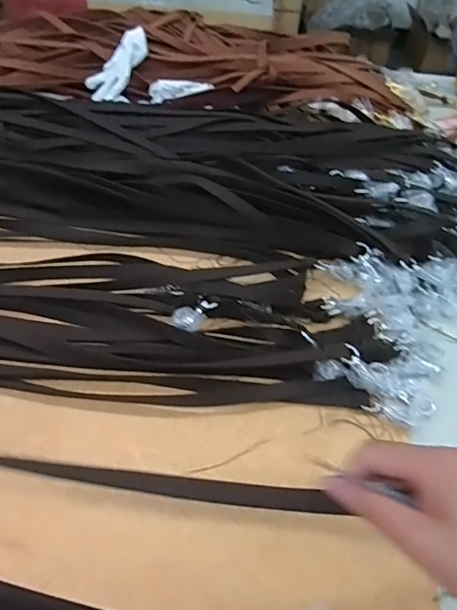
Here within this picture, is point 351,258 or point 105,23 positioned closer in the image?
point 351,258

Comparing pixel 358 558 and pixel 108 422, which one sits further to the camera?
pixel 108 422

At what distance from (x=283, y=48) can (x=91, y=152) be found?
0.398 meters

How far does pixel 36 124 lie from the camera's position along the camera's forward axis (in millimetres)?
699

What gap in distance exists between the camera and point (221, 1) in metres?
1.337

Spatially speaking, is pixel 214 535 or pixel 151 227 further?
pixel 151 227

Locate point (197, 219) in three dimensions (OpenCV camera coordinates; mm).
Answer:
(-40, -107, 593)

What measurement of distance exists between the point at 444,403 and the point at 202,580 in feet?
0.896

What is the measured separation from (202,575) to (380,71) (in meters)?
0.838

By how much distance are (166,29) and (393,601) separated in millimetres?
941

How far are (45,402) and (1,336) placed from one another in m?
0.101

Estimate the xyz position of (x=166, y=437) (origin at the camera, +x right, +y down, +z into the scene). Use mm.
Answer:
(-55, 118, 419)

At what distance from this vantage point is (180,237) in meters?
0.590

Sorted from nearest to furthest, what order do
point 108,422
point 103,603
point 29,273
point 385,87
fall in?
point 103,603
point 108,422
point 29,273
point 385,87

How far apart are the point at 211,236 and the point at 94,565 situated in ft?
1.236

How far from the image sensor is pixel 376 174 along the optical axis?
0.654 metres

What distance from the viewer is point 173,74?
0.832m

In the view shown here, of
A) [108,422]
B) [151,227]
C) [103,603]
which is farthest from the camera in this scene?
[151,227]

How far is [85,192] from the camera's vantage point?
0.598 meters

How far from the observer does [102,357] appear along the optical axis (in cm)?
46.9

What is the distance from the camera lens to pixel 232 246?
22.89 inches

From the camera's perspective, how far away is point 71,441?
40.5cm

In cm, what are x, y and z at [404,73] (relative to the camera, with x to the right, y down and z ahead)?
(33.1, -43.7, 88.9)
